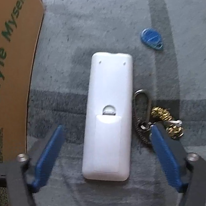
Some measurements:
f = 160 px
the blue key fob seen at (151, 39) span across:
3.1 centimetres
